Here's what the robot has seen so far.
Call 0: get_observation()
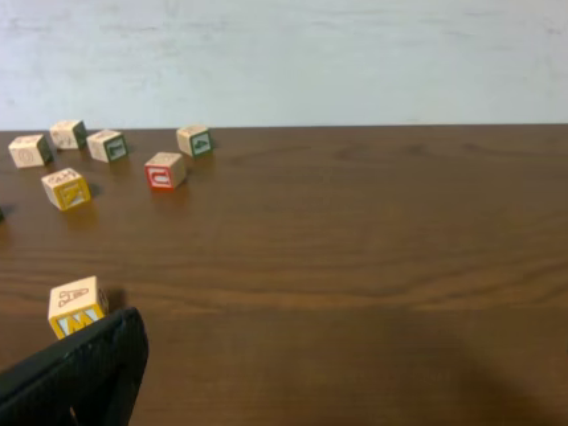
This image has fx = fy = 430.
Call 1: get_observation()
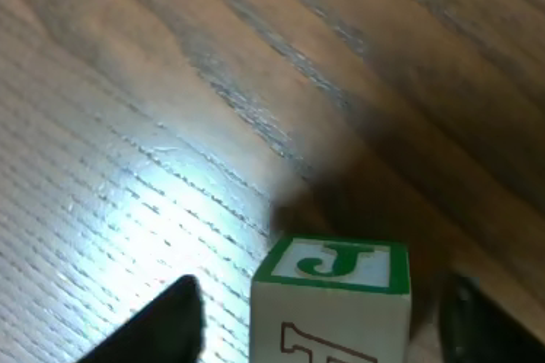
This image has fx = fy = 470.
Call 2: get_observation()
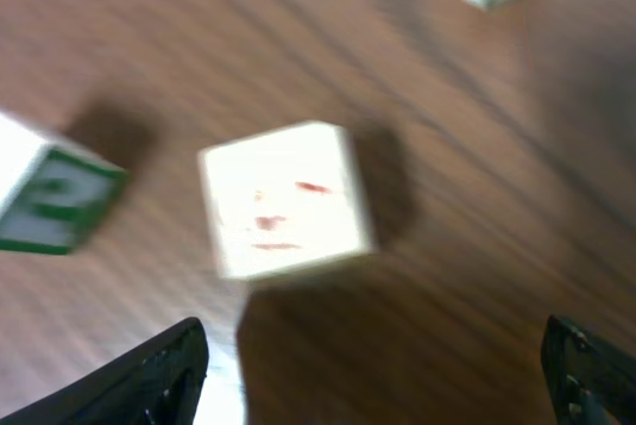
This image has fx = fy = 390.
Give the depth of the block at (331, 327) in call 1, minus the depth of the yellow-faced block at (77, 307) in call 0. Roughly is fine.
-0.21 meters
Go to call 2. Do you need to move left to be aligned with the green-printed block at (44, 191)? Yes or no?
Yes
